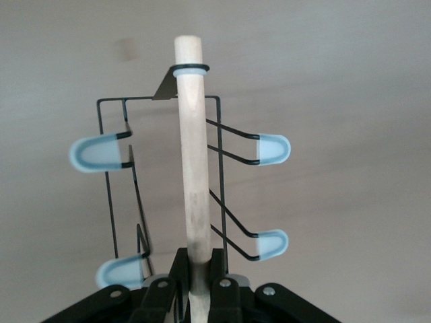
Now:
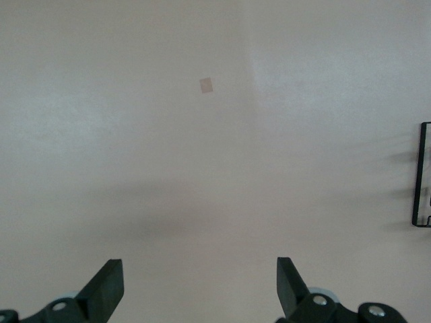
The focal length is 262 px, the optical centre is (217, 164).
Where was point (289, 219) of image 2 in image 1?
[264, 221]
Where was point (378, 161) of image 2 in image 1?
[374, 136]
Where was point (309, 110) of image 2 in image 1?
[279, 73]
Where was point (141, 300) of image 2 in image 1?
out of view
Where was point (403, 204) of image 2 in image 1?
[406, 187]
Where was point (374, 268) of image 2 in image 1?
[370, 264]
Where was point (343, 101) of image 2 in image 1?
[327, 55]
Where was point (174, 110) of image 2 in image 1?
[85, 92]
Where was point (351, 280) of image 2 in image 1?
[344, 281]
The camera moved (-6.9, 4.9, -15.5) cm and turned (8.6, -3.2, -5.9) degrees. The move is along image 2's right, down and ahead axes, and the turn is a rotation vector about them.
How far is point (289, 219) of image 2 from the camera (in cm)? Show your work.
In image 1: (264, 221)
Lens distortion: small
Without the rotation = (264, 221) rotated by (-8.6, 3.2, 5.9) degrees = (273, 270)
Parallax in y = 270 - 219 = 51 px
Pixels from centre = 270 - 164 = 106 px
Depth = (focal length · move down - pixels from centre · move ahead) / parallax = (262 · 4.9 - 106 · (-15.5)) / 51 = (1283.8 - (-1643)) / 51 = 2926.8 / 51 = 57.4 cm
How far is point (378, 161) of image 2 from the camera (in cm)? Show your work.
In image 1: (374, 136)
Lens distortion: small
Without the rotation = (374, 136) rotated by (-8.6, 3.2, 5.9) degrees = (395, 193)
Parallax in y = 193 - 161 = 32 px
Pixels from centre = 193 - 164 = 29 px
Depth = (focal length · move down - pixels from centre · move ahead) / parallax = (262 · 4.9 - 29 · (-15.5)) / 32 = (1283.8 - (-449.5)) / 32 = 1733.3 / 32 = 54.2 cm
